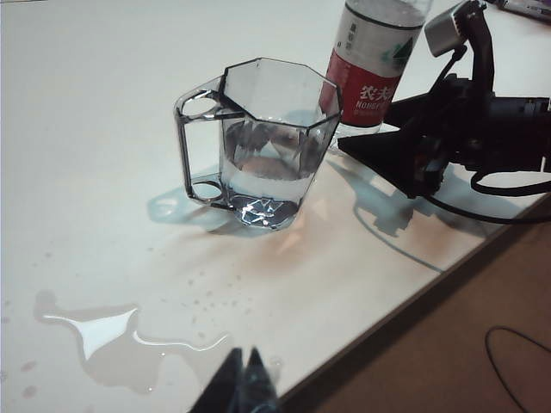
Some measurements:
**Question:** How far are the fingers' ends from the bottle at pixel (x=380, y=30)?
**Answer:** about 28.4 cm

